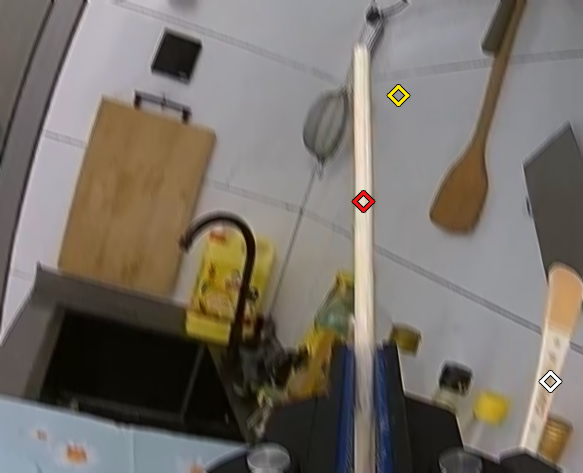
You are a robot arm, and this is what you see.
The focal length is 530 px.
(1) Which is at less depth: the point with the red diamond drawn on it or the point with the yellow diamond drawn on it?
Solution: point with the red diamond drawn on it
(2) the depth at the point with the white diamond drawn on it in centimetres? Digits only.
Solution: 17.7
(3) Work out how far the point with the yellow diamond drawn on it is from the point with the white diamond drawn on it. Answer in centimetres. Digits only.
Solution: 77.9
